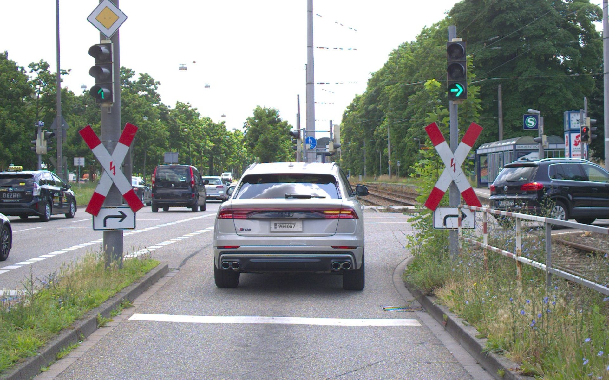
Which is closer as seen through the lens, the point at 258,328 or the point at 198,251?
the point at 258,328

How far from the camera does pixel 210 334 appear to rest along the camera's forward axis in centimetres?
1056

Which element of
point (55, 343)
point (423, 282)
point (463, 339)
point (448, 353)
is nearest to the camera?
point (55, 343)

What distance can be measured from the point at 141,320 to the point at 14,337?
245 centimetres

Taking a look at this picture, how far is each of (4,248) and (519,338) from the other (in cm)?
1204

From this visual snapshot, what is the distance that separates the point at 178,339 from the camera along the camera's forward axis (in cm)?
1019

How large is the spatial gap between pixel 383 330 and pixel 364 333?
19cm

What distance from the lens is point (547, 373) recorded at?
24.4ft

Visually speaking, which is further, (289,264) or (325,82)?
(325,82)

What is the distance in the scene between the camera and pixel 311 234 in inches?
520

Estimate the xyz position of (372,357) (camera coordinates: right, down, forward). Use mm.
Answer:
(612, 1479, 9434)

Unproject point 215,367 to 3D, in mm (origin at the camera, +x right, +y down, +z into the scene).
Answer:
(-701, 1459, 8809)

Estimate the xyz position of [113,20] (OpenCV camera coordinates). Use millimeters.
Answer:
(-2598, -2273, 14952)

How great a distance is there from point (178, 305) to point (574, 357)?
20.0 feet

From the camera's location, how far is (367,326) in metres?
11.3

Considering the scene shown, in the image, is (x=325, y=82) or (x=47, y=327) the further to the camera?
(x=325, y=82)

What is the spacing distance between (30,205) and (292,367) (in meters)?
24.2

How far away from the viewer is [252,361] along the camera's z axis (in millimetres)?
9026

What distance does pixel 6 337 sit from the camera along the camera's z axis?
909 cm

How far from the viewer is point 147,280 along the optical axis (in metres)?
14.5

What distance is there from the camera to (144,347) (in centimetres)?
965

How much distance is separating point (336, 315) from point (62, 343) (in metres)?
3.94

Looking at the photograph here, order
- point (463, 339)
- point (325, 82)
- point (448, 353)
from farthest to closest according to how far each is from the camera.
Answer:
point (325, 82), point (463, 339), point (448, 353)
